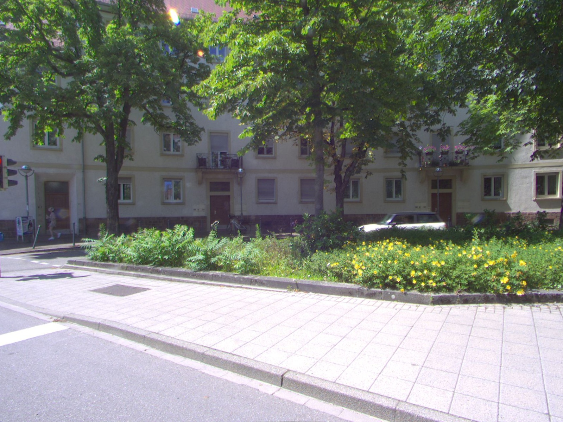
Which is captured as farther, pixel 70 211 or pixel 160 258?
pixel 70 211

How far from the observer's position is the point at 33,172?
1964cm

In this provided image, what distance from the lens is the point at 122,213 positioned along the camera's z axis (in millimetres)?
21632

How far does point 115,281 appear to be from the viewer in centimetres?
780

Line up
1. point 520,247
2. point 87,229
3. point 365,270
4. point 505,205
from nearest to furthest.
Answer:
1. point 365,270
2. point 520,247
3. point 87,229
4. point 505,205

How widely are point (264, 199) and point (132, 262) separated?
15.3 metres

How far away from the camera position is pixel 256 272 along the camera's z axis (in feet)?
23.0

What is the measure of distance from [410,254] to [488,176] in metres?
21.0

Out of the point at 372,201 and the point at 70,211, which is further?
the point at 372,201

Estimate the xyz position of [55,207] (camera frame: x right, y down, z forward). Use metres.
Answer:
(-12.11, -0.18, 18.75)

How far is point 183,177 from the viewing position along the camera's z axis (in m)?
22.8

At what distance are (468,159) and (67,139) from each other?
25067mm

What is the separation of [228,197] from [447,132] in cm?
1681

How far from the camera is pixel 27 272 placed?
9.49 m

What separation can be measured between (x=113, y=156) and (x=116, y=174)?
914mm

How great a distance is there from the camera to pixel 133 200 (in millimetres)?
21951

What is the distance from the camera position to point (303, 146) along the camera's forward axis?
24367 mm

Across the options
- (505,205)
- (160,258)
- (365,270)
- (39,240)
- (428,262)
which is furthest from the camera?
(505,205)

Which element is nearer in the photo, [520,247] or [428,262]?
[428,262]

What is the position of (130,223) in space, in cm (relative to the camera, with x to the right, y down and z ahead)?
(-942, 73, 2175)

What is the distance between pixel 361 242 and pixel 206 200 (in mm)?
18000

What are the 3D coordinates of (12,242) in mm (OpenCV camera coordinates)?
(-13120, 1498, 17104)

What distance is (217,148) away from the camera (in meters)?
23.6
